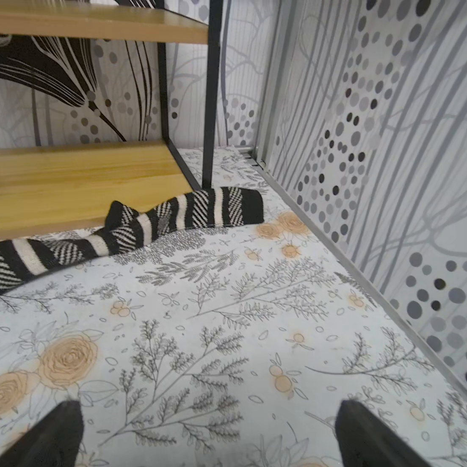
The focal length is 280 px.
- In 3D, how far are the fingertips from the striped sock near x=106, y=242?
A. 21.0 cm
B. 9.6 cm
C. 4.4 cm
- A
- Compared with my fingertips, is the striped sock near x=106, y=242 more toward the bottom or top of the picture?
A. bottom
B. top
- B
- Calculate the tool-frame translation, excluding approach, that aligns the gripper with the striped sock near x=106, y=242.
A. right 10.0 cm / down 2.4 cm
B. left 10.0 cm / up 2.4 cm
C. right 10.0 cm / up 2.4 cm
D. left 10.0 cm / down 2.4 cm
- D
